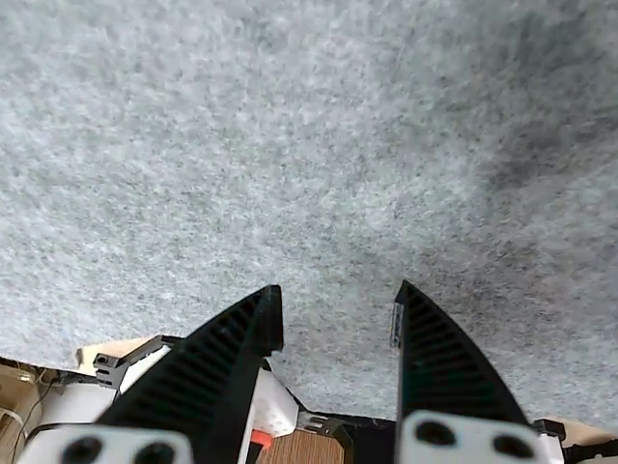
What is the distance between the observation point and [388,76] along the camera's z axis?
0.123 metres

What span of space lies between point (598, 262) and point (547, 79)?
0.083m

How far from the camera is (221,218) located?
17.2cm

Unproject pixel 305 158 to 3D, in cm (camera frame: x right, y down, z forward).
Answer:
(0.2, -2.3, 14.7)

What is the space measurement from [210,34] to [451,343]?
0.331 ft

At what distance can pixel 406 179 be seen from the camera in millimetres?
148

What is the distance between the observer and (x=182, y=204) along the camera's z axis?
17.0 centimetres

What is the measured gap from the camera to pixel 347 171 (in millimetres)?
149

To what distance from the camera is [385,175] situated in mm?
148

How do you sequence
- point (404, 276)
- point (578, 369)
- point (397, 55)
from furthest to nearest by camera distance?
point (578, 369), point (404, 276), point (397, 55)

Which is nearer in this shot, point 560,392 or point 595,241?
point 595,241

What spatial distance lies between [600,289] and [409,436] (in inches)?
5.65

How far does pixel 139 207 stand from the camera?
174mm

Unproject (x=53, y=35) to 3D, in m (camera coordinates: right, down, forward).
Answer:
(-0.071, -0.055, 0.127)

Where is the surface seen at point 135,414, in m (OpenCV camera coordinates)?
(-0.031, 0.035, 0.083)

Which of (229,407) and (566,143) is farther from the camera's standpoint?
(566,143)

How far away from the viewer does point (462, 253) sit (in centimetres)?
17.0

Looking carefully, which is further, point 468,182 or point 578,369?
point 578,369

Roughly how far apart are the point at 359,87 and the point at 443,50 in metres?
0.024

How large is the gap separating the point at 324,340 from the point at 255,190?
10.3cm

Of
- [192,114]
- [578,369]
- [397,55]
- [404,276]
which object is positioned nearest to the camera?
[397,55]

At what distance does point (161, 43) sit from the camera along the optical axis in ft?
0.409

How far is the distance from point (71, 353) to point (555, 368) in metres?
0.279
